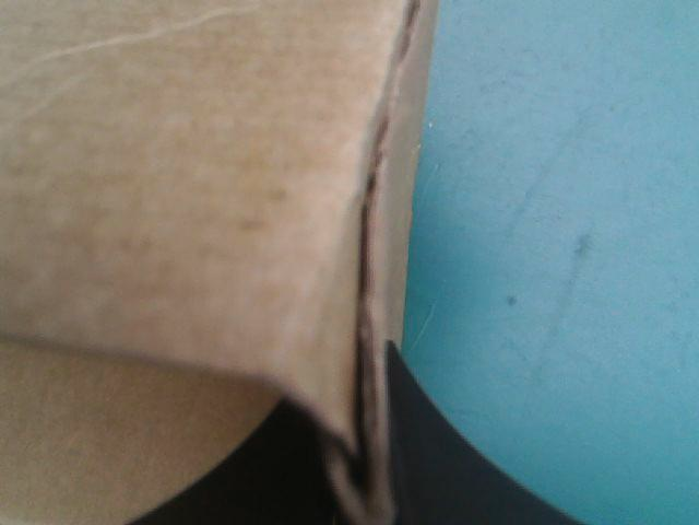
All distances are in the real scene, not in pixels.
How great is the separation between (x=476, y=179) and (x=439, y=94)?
41 millimetres

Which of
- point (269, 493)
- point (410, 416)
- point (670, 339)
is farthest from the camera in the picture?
point (670, 339)

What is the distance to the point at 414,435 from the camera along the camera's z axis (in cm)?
8.1

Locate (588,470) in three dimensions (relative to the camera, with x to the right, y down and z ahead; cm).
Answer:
(10.6, 10.3, 24.1)

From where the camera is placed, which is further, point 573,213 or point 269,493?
point 573,213

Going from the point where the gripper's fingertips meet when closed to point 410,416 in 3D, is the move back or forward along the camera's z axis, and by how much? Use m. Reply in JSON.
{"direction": "back", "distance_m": 0.036}

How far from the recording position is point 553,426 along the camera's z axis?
0.241 meters

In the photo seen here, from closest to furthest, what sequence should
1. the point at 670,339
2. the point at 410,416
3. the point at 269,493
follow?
the point at 269,493 → the point at 410,416 → the point at 670,339

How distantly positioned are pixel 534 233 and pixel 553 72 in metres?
0.069

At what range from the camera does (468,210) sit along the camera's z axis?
23.9 centimetres

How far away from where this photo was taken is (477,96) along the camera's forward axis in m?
0.236

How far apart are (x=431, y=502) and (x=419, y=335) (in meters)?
0.184

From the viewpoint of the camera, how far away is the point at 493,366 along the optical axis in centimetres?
24.2

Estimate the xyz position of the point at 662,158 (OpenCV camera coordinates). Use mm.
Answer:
(132, -33, 228)

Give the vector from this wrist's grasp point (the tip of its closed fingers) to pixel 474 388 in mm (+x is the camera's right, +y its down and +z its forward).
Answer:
(55, 36, 122)

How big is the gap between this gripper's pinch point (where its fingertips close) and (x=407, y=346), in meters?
0.128

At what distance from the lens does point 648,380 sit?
23.5 centimetres

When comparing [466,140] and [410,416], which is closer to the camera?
[410,416]

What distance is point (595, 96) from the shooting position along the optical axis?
23.0cm

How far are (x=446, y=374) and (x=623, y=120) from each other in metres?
0.133

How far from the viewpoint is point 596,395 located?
23.8 cm

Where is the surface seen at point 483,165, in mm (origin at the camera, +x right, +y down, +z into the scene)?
(59, -31, 237)

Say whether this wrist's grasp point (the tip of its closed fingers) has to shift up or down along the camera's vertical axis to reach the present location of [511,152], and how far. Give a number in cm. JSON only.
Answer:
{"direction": "up", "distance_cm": 6.9}

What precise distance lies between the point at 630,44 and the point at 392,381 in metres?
0.200

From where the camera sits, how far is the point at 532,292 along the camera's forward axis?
23.8cm

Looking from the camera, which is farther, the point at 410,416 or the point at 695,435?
the point at 695,435
